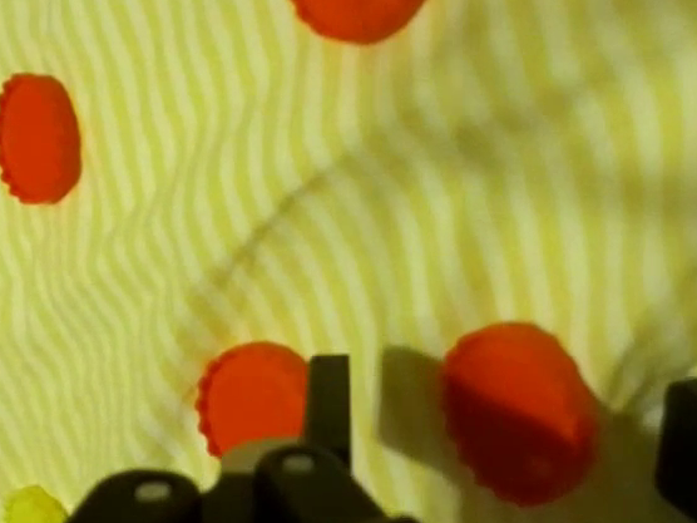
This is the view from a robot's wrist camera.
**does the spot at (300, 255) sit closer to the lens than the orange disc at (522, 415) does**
No.

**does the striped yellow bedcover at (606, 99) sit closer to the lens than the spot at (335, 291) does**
Yes.

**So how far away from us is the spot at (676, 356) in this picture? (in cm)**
14.1

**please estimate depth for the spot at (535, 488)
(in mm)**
157

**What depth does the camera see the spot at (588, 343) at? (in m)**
0.149

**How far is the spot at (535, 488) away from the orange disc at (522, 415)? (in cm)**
1.3

